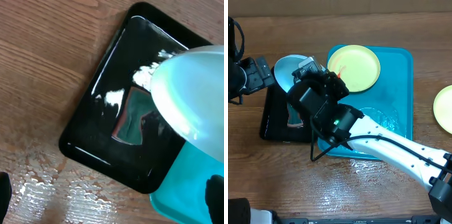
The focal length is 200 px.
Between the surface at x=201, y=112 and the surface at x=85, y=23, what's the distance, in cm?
Somewhere around 23.4 centimetres.

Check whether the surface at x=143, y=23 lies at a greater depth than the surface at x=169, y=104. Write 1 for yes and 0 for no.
1

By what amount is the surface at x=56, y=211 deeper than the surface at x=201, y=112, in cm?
The surface at x=56, y=211 is farther by 12.7 centimetres.

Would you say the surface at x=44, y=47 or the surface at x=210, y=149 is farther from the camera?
I'd go with the surface at x=44, y=47.

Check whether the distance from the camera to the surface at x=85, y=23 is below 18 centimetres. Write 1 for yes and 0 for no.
0

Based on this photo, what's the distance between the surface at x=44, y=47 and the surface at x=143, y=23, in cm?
They're about 17.3 centimetres apart.

